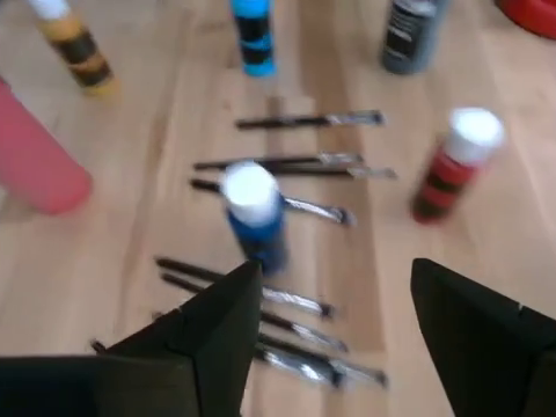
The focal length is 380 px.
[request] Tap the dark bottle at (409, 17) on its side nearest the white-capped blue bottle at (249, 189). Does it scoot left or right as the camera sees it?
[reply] Right.
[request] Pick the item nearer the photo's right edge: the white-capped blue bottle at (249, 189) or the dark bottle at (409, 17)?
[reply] The dark bottle.
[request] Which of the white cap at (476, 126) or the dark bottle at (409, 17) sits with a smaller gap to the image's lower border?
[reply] The white cap.
